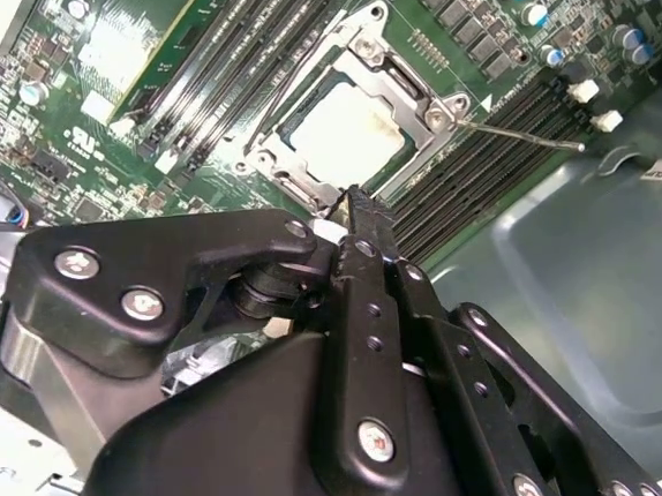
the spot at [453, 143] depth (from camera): 22.3 centimetres.
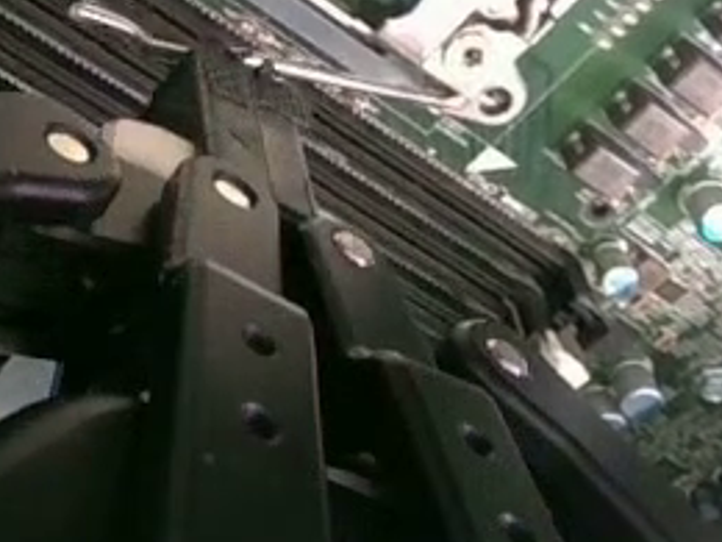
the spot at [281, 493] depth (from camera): 7.8 centimetres.
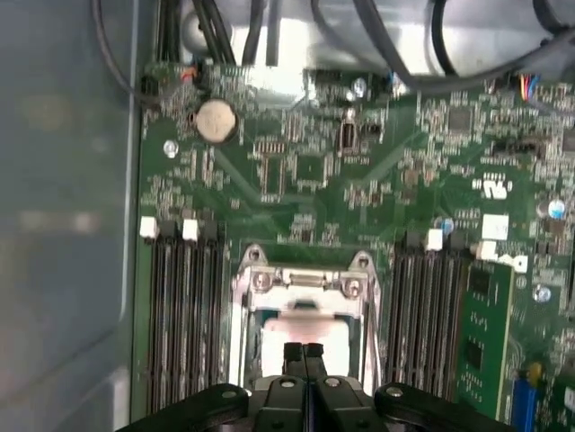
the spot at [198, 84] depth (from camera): 17.2 centimetres.
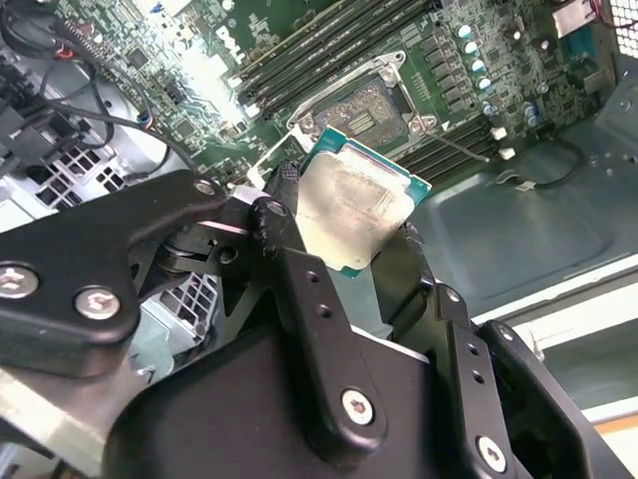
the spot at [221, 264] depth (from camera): 10.7 centimetres.
